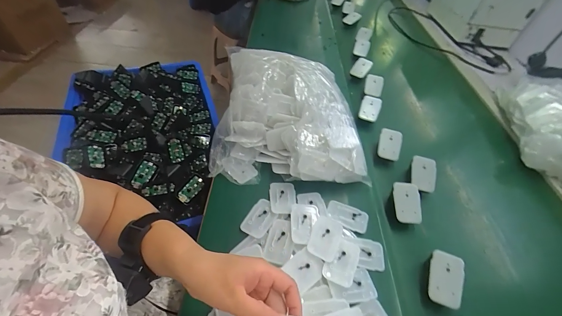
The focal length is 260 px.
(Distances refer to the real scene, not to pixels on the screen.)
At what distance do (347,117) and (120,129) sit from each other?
57.2 cm

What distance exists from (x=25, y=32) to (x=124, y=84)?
1.35 m

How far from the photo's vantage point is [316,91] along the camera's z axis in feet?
1.51

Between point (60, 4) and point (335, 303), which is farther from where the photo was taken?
point (60, 4)

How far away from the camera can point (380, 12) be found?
1146mm

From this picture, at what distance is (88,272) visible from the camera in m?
0.21

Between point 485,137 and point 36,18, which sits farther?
point 36,18

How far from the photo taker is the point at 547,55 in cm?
56.9

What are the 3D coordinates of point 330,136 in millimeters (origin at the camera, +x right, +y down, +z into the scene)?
(86, -37, 448)

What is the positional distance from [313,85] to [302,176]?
168 mm

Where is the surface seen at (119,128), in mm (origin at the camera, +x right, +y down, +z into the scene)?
(-425, -77, 674)

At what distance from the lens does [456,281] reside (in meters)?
0.36

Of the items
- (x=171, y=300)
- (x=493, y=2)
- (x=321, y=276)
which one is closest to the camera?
(x=321, y=276)

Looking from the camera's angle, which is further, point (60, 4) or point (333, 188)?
point (60, 4)

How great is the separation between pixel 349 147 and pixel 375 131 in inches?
5.54

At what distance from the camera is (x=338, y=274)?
360mm

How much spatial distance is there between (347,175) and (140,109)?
59.3cm

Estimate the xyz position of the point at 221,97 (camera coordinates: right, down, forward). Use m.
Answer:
(-0.384, -0.387, 1.654)

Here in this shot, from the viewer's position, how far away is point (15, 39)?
4.807 feet

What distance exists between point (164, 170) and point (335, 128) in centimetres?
41.3

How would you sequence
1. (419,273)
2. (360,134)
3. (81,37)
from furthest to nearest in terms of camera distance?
(81,37) → (360,134) → (419,273)

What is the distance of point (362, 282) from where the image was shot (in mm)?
365

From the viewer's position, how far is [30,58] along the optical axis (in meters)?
1.47
